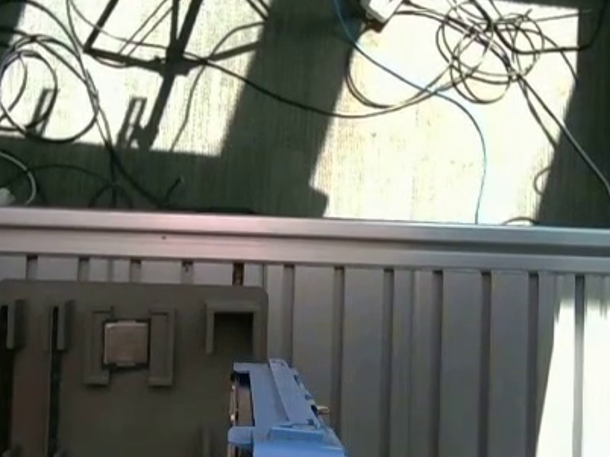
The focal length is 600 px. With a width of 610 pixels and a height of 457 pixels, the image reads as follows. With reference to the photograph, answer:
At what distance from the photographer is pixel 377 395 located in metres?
0.476

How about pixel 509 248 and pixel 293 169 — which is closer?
pixel 509 248

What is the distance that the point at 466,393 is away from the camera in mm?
488

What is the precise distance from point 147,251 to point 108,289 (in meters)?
0.042

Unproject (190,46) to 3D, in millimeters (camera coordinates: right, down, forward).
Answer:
(-255, -404, 1330)

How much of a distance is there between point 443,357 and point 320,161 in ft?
2.985

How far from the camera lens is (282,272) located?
0.472m

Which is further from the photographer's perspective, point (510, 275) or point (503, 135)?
point (503, 135)

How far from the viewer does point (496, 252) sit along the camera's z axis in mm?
500

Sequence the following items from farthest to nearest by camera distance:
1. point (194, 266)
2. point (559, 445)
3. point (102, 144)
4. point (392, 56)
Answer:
1. point (392, 56)
2. point (102, 144)
3. point (559, 445)
4. point (194, 266)

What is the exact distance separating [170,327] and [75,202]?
0.926 m

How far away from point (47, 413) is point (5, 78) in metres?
1.071

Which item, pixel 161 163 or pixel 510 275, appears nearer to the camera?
pixel 510 275

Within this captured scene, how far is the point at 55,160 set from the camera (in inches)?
49.70

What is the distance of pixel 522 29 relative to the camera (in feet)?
4.761

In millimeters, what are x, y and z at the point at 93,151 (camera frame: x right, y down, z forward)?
(-461, -169, 1277)

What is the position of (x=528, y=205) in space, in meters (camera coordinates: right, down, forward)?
(0.507, -0.050, 1.426)

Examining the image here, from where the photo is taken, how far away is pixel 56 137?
1.267 meters

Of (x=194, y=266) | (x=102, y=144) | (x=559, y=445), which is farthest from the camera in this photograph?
(x=102, y=144)

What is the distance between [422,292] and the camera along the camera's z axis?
489mm

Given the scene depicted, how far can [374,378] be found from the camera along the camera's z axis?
0.477 meters

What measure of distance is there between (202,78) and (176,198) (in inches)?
10.76

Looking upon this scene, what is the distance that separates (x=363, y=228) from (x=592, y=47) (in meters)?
1.239
